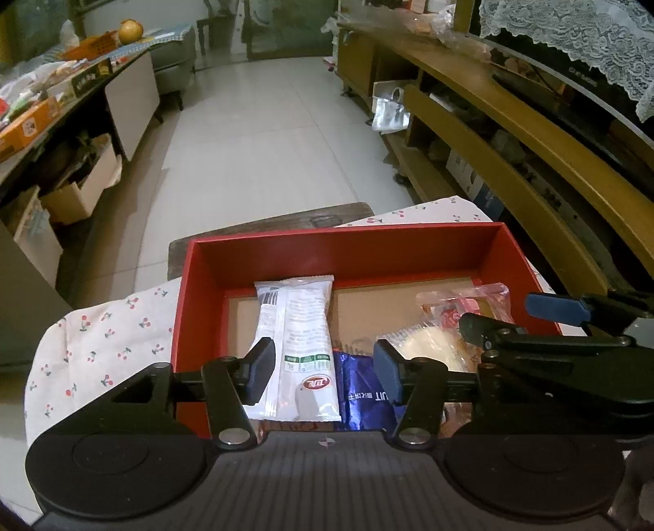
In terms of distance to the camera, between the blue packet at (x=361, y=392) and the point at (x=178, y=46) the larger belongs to the point at (x=178, y=46).
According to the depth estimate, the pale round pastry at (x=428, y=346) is nineteen centimetres from the camera.
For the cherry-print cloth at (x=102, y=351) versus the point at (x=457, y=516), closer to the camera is the point at (x=457, y=516).
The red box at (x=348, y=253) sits twenty-six centimetres from the camera.
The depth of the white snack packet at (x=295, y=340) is twenty-one centimetres.
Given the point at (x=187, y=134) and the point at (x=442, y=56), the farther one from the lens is the point at (x=187, y=134).
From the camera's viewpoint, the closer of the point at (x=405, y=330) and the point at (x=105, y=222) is the point at (x=405, y=330).
